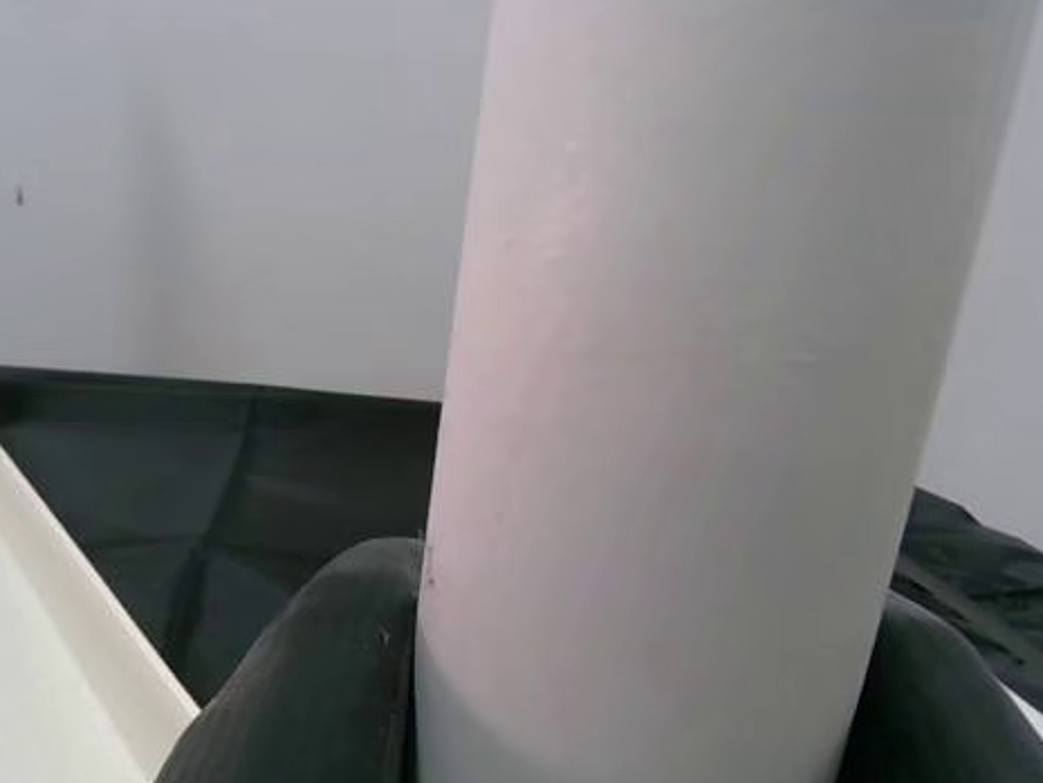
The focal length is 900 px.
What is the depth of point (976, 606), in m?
0.55
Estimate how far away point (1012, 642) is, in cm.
49.6
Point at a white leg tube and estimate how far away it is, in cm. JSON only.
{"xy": [732, 180], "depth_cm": 5.6}
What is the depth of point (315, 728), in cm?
6.0
